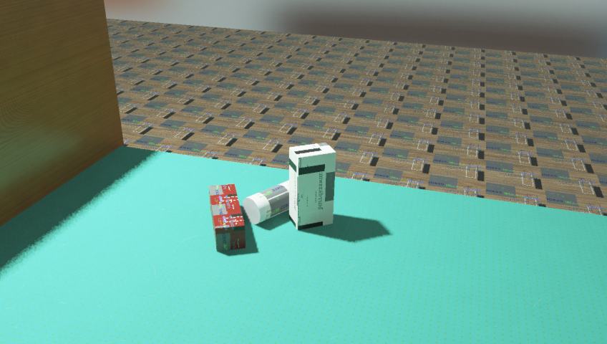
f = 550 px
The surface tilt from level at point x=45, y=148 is 90°.
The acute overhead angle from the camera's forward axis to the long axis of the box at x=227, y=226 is 13°.
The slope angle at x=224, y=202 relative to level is 0°.
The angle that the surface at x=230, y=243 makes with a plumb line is 0°.
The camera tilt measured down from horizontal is 26°.
